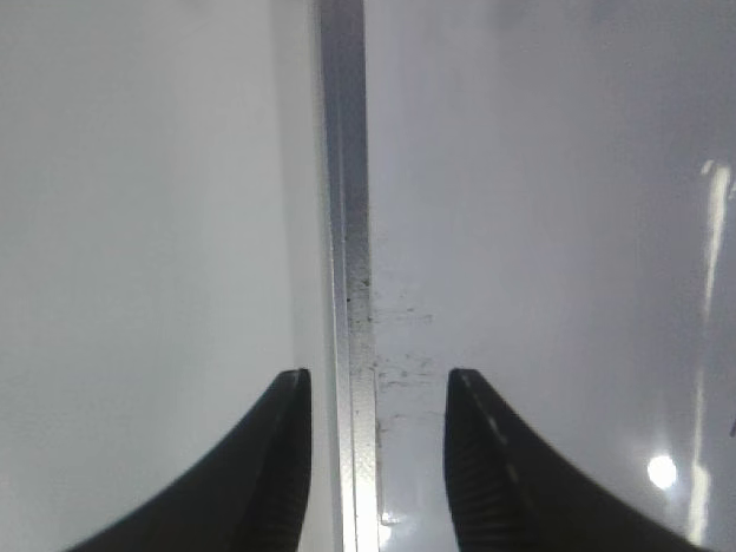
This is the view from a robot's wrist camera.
Which one is deeper in the image, the surface at (273, 457) or the surface at (97, 503)? Tell me briefly.
Answer: The more distant is the surface at (97, 503).
does the surface at (438, 435) sit further than 40 cm away from the lens
Answer: nope
Give me the range from the camera to the surface at (734, 52). Tell me briefly.
Answer: The camera is 25.2 cm from the surface at (734, 52).
Please report the distance between the lens and the surface at (197, 127). Tell me briefly.
Answer: Somewhere near 22.4 cm.
Tell me the distance from the viewpoint to the surface at (43, 84). Tell me briefly.
Answer: 21.1 cm.
What's the depth of the surface at (310, 175) in this frame? Tell me briefly.
Answer: It's 23.7 cm away.
What's the distance between the surface at (734, 52) and the surface at (438, 435)? Tell me briefly.
Answer: Around 21.4 cm, point to point.
